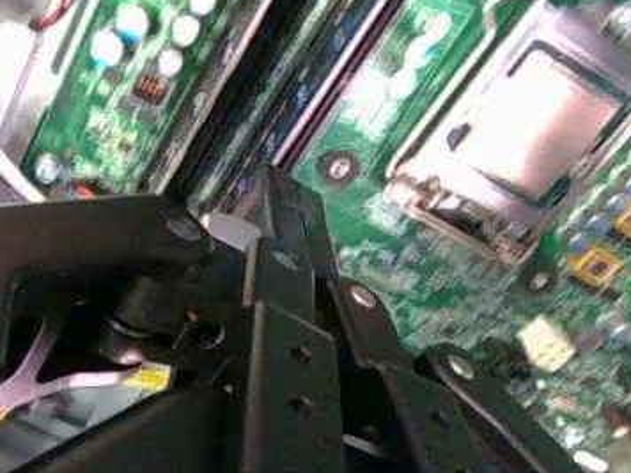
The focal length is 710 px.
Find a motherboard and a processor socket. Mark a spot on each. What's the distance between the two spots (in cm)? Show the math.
Motherboard: at (552, 167), depth: about 19.5 cm
Processor socket: at (500, 162), depth: about 19.5 cm
Difference in the image plane: about 1.4 cm
Depth difference = 19.5 - 19.5 = 0.0 cm
Total distance = sqrt(difference in the image plane^2 + depth difference^2) = sqrt(1.4^2 + 0.0^2) = 1.4 cm
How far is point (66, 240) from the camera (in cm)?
10.1
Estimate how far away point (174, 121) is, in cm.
19.3
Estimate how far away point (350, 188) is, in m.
0.21
